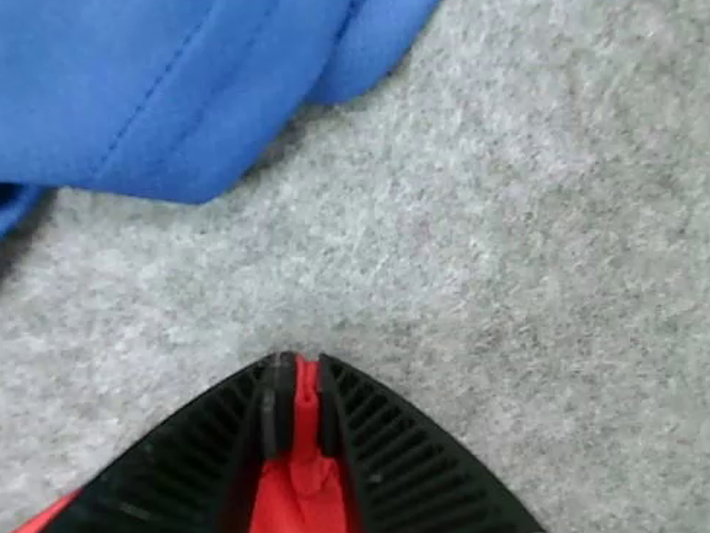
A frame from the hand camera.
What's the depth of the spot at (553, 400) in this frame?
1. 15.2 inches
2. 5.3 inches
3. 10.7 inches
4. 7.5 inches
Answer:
2
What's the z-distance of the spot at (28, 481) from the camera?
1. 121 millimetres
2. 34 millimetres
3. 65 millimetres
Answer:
1
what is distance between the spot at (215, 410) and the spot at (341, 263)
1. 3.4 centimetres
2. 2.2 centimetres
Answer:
1
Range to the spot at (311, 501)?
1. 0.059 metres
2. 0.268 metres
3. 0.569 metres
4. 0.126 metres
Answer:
4
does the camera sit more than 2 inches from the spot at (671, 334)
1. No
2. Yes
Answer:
2
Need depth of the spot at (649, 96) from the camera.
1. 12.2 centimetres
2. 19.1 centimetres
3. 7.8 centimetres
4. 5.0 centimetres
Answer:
1
